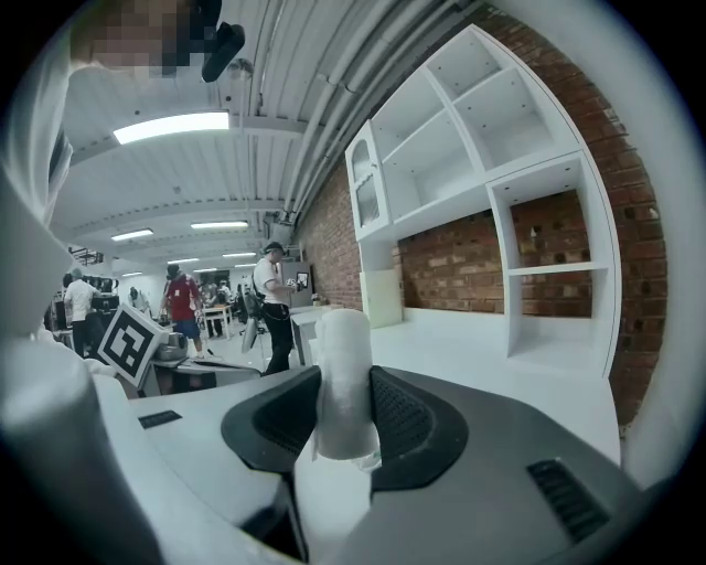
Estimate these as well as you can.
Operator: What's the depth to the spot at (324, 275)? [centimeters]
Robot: Around 231.6 centimeters
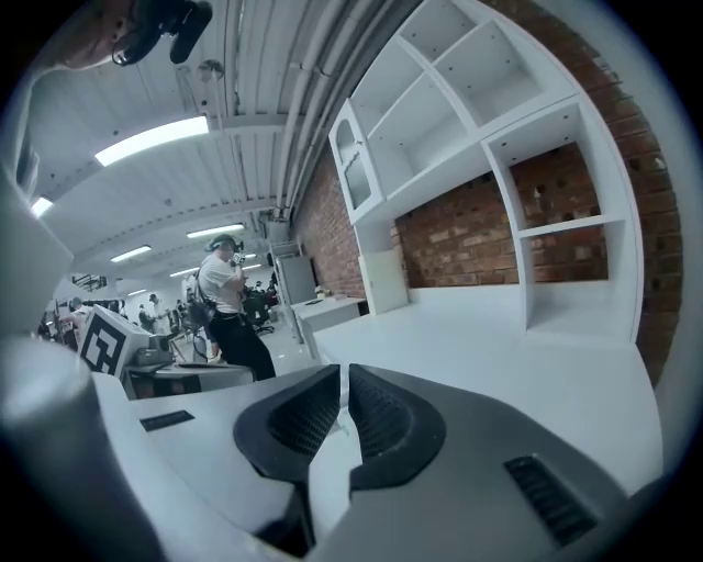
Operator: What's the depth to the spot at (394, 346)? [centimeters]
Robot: Around 48.2 centimeters
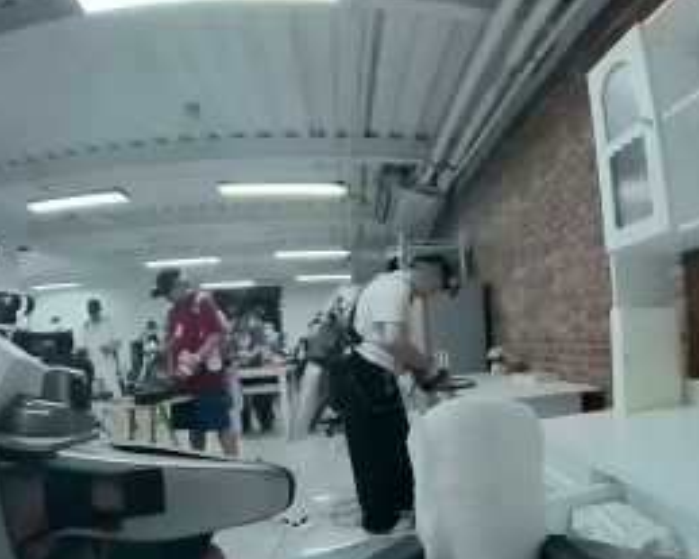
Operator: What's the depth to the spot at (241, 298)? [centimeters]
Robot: Around 493.0 centimeters
